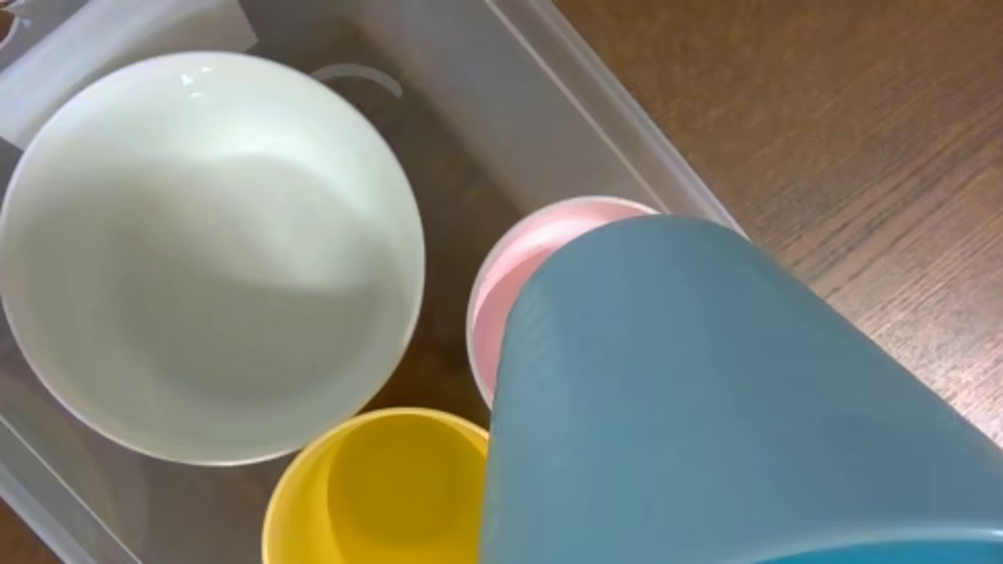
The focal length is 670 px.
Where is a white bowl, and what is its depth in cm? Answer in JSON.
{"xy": [213, 256], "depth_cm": 23.7}
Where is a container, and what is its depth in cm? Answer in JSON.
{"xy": [515, 130], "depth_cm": 27.7}
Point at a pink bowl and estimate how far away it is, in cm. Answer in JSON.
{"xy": [571, 217], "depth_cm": 18.5}
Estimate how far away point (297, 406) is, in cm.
22.2
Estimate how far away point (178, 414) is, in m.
0.213
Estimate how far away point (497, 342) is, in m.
0.194
